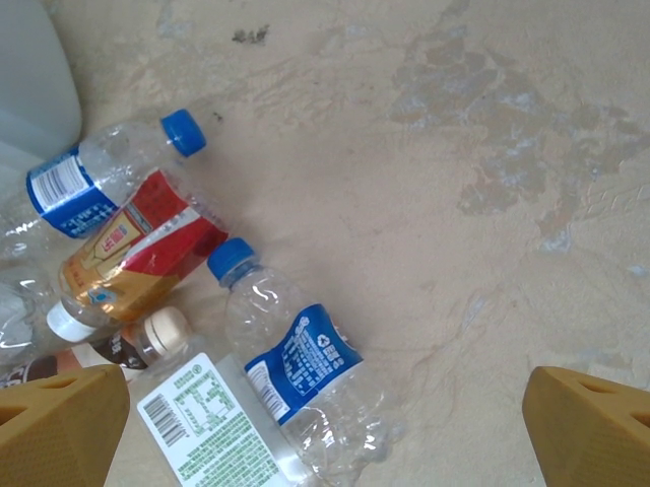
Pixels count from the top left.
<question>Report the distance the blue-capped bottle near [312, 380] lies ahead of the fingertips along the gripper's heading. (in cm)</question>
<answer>Roughly 8.8cm</answer>
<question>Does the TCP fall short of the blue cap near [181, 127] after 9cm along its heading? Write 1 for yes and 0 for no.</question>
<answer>1</answer>
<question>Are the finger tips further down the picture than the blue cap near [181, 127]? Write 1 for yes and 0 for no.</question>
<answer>1</answer>
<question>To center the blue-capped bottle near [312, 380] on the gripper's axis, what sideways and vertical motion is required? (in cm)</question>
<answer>Left: 0.7cm and down: 9.0cm</answer>
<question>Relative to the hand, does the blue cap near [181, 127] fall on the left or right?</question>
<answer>Left</answer>
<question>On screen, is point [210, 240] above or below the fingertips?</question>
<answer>Above</answer>
